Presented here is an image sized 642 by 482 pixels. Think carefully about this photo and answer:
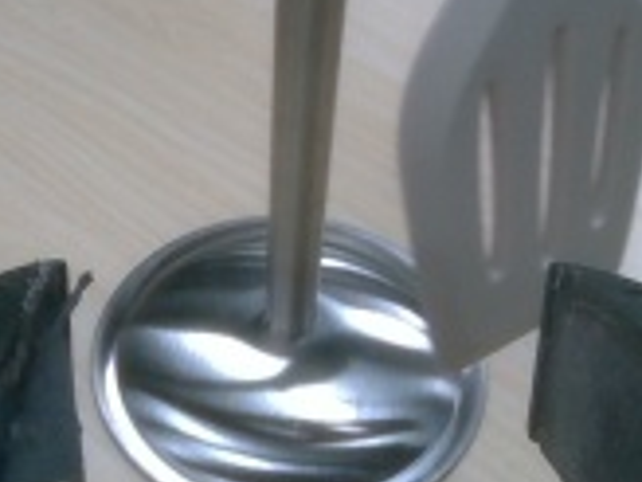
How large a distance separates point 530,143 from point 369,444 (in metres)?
0.149

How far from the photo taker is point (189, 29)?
47.6cm

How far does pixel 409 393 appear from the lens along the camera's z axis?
0.309 meters

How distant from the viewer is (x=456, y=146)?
0.164 meters

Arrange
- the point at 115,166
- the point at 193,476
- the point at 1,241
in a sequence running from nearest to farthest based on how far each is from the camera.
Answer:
1. the point at 193,476
2. the point at 1,241
3. the point at 115,166

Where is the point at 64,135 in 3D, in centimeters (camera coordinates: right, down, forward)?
(-12.5, -5.1, 40.3)

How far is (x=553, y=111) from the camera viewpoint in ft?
0.591

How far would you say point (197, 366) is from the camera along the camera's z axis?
30.5cm

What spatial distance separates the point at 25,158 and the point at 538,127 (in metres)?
0.280

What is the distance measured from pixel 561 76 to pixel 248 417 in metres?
0.168

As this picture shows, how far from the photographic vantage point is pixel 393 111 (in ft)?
1.437

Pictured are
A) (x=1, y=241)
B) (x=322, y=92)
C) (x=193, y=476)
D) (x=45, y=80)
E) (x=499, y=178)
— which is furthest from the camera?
(x=45, y=80)

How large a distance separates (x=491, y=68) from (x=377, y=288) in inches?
7.19

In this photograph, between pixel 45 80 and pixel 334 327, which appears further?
pixel 45 80

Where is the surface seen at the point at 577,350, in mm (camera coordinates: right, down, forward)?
(27, 12, 95)

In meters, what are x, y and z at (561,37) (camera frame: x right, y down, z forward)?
(0.046, -0.039, 0.172)

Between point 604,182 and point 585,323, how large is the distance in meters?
0.109

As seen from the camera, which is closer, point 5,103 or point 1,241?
point 1,241

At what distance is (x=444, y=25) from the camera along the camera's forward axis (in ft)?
0.543

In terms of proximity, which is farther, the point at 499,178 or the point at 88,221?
the point at 88,221

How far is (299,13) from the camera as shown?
223 mm

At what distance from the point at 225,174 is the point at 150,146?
0.133 ft

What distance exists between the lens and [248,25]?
0.484 m
